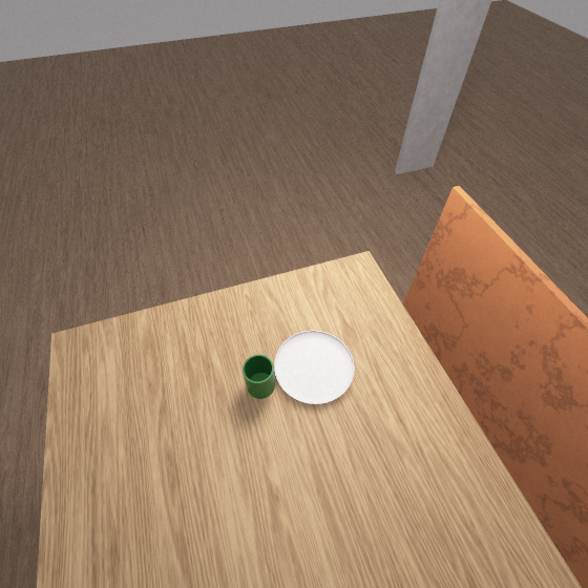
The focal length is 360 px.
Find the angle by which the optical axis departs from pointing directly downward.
36°.
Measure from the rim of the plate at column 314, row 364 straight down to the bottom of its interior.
1.2 cm.
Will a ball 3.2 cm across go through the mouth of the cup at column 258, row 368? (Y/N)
Y.
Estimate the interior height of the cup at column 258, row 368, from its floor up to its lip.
8.4 cm.
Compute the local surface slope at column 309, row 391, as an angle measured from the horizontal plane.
0°.
